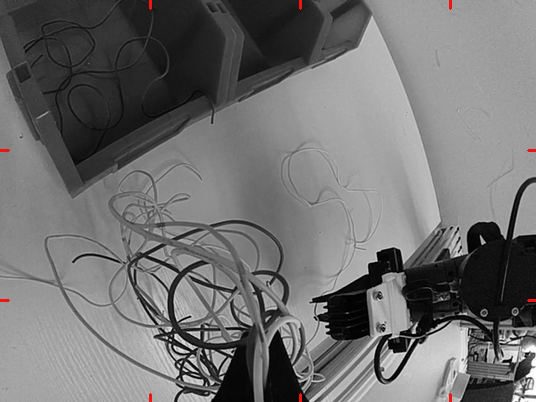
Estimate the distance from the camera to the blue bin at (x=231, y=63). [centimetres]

Roughly 21.1 cm from the viewpoint.

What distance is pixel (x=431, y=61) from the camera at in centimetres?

Roughly 58.1 cm from the viewpoint.

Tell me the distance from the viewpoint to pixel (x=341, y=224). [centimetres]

Roughly 39.9 cm from the viewpoint.

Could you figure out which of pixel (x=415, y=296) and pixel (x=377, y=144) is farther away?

Pixel (x=377, y=144) is the more distant one.

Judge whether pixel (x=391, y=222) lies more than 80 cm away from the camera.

No

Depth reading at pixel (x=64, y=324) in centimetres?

18.7 cm, roughly.

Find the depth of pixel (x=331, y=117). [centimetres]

I'd say 42.3 cm.

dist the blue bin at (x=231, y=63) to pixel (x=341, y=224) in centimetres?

Best guess: 27.7 cm.

